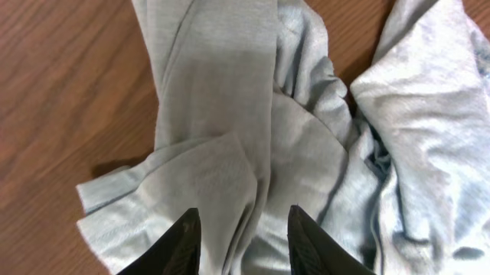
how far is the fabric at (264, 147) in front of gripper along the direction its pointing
~0.045 meters
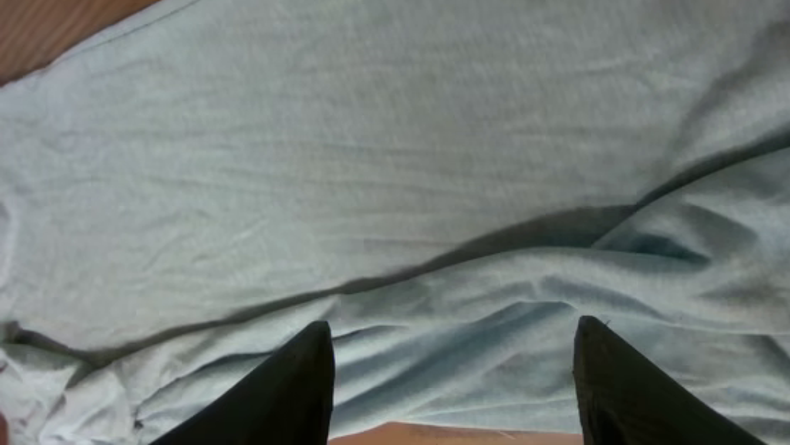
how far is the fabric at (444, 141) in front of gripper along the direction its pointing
~0.124 meters
